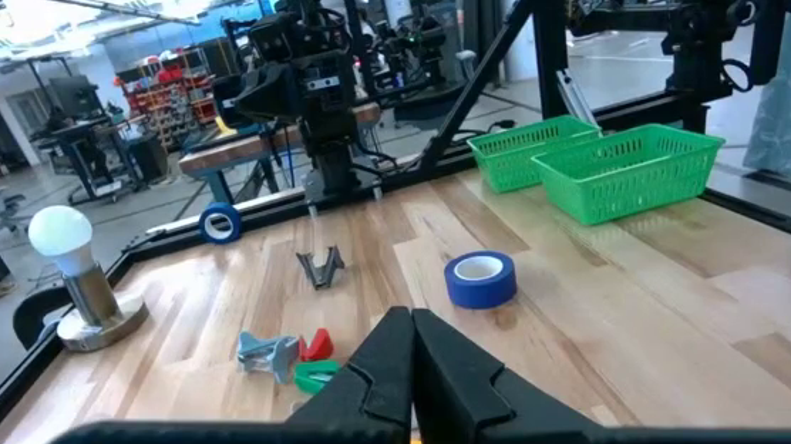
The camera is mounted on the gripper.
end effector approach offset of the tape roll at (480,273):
12 inches
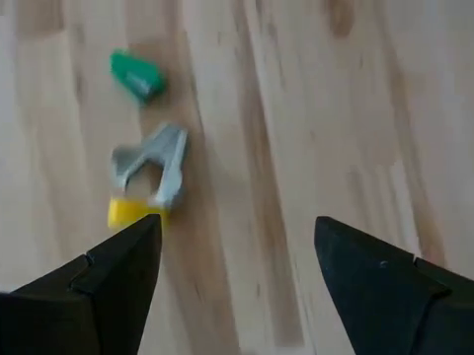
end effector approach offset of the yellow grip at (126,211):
3 inches
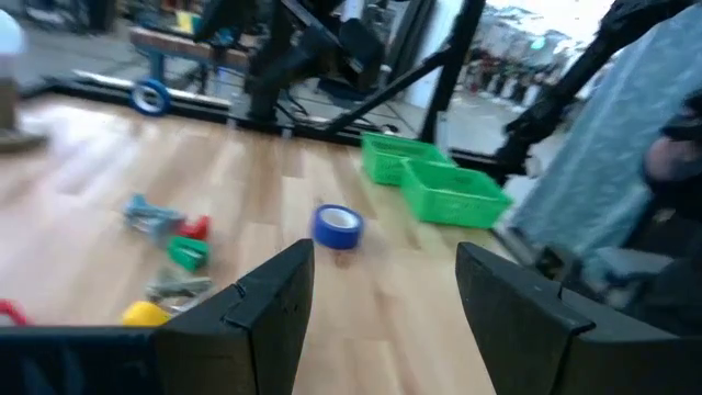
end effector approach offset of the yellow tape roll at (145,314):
4 inches
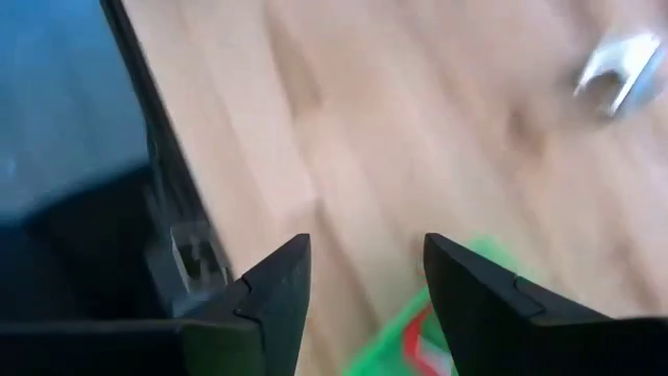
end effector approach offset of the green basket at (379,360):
4 inches
